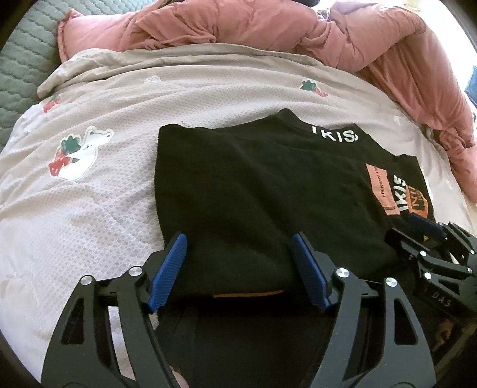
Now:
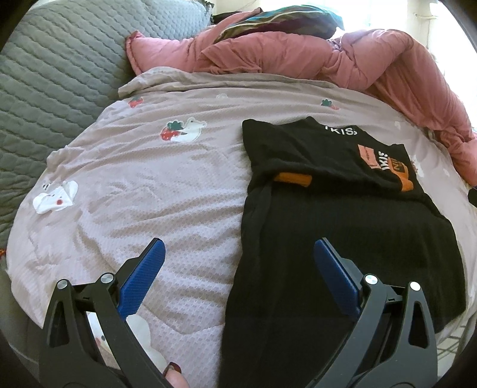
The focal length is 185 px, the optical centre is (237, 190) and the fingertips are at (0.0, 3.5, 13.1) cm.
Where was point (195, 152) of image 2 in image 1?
[78, 204]
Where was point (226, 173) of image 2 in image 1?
[119, 260]
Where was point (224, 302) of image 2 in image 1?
out of view
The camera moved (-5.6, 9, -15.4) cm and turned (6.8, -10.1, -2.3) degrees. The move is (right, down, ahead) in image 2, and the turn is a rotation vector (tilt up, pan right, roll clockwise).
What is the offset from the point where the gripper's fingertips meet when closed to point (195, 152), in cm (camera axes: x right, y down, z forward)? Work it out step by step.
Match in image 1: (78, 204)
Lens distortion: too large to triangulate
Depth by eye ≈ 30.2 cm
Right of the camera ≈ -7.2 cm
Down from the camera ≈ -6.5 cm
From the fingertips = (right, down, depth) - fingertips = (-7.2, -6.5, 30.2) - (0.0, 3.5, 13.1) = (-7.2, -10.0, 17.1) cm
Would closing now pinch that exact spot? no
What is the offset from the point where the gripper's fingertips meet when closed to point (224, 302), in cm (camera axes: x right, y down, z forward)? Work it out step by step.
Match in image 1: out of view, so can't triangulate
Depth by eye ≈ 13.7 cm
Right of the camera ≈ -1.1 cm
Down from the camera ≈ 9.6 cm
From the fingertips = (right, down, depth) - fingertips = (-1.1, 9.6, 13.7) - (0.0, 3.5, 13.1) = (-1.1, 6.1, 0.6) cm
Would closing now pinch that exact spot? no
